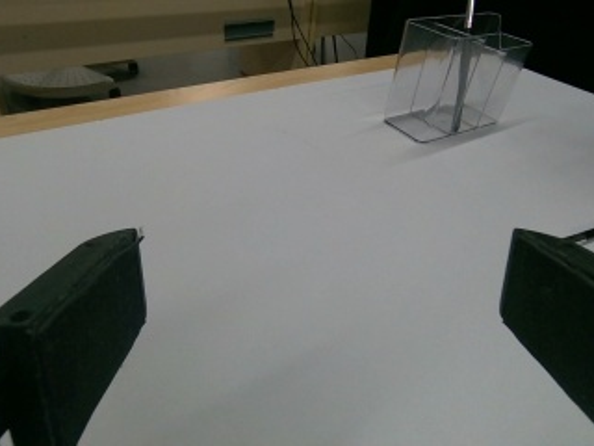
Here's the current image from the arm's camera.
Need depth of pixel <134, 357> from the camera. No need to be exact. 197 millimeters
Check whether the distance from the camera to pixel <127, 196> is below 500 millimeters. (yes/no) yes
What's the range from the camera to pixel <565, 201>? No need to be exact. 344 millimeters
Is pixel <561, 108> in excess of 1000 millimeters from the lens? (yes/no) no
Work out how far pixel <500, 415> is from pixel <82, 385>. No need to be exact. 195 millimeters
Pixel <578, 307> to pixel <127, 196>, how far? No need to be exact. 288 millimeters
Find the depth of pixel <500, 415>. No need to be exact. 194 millimeters
What's the spatial distance between pixel <561, 108> and pixel <134, 357>? No need to be exact. 556 millimeters
